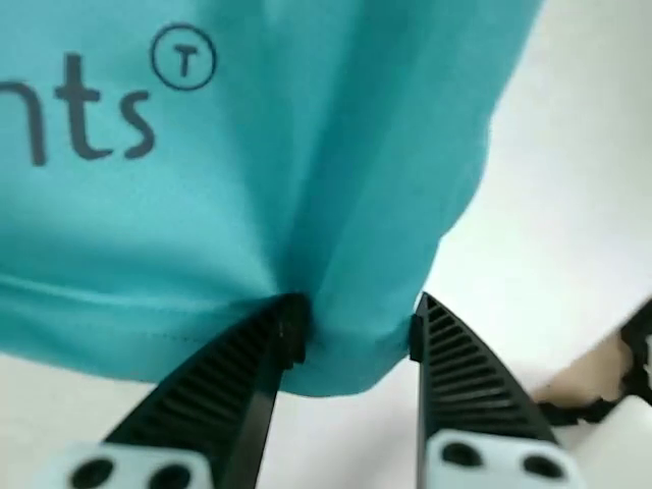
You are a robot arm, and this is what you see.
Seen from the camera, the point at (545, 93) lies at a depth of 11 centimetres.
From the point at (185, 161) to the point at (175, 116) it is 1 centimetre.
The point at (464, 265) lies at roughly 13 centimetres from the camera.
